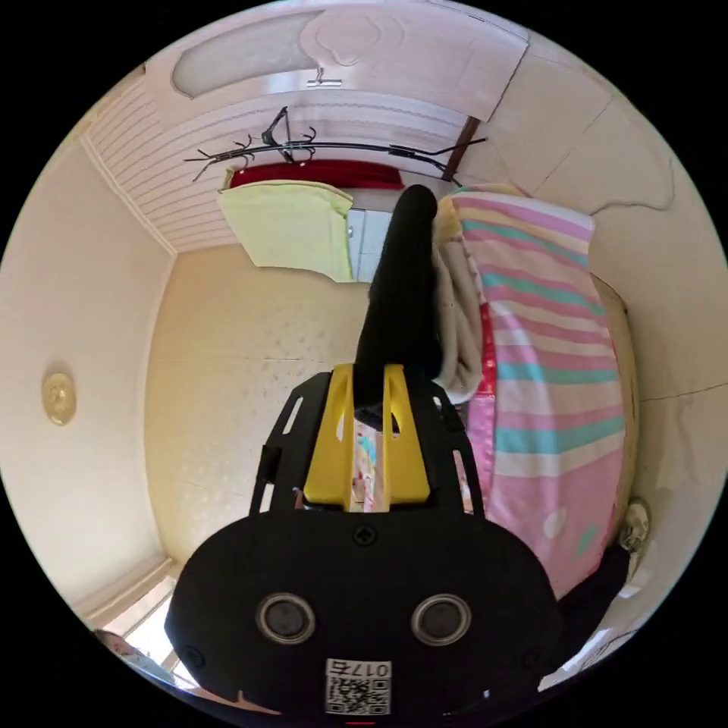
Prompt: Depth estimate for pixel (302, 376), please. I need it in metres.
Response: I'd estimate 1.485 metres.

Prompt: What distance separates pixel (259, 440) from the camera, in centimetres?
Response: 144.6 centimetres or so.

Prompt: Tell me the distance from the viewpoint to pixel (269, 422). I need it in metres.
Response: I'd say 1.468 metres.

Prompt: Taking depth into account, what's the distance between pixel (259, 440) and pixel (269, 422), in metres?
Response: The distance is about 0.162 metres.

